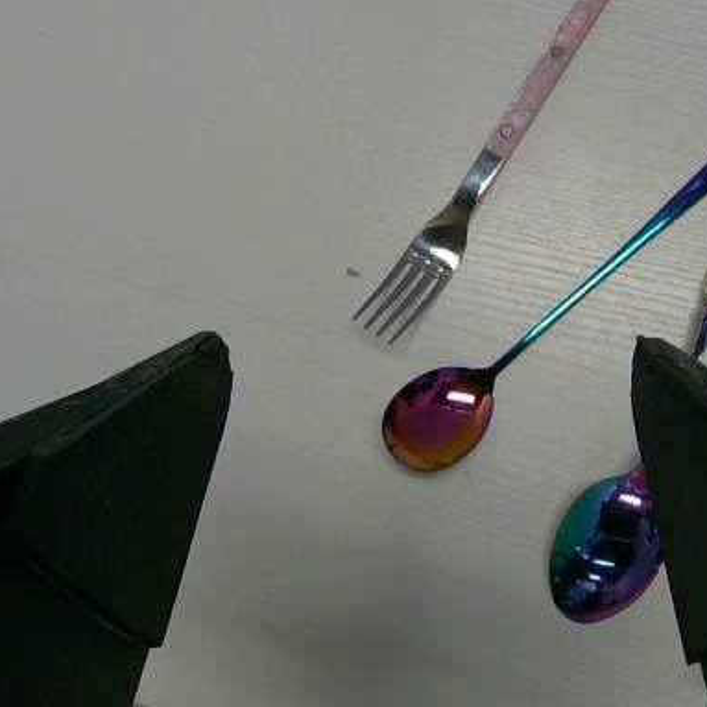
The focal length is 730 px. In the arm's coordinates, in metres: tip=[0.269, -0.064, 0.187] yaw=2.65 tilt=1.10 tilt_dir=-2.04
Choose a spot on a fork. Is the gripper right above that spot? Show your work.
Fork: at (432, 255)
Spot straight below the gripper: (459, 391)
Gap right in the picture: about -0.013 m
Gap up in the picture: about 0.063 m
Picture right, in the arm's axes = (cos(yaw), sin(yaw)) = (cos(2.65), sin(2.65)) = (-0.882, 0.472)
Picture up, in the arm's axes = (-sin(yaw), cos(yaw)) = (-0.472, -0.882)
Move = gap right * picture right + gap up * picture up = -0.013 * (-0.882, 0.472) + 0.063 * (-0.472, -0.882) = (-0.018, -0.062) m
New position = tip + move = (0.269, -0.064) + (-0.018, -0.062) = (0.251, -0.126) m
Length of the move = sqrt((-0.018)^2 + (-0.062)^2) = 0.065 m
Lined up (within 0.02 m)? 0.065 >= 0.02, so no
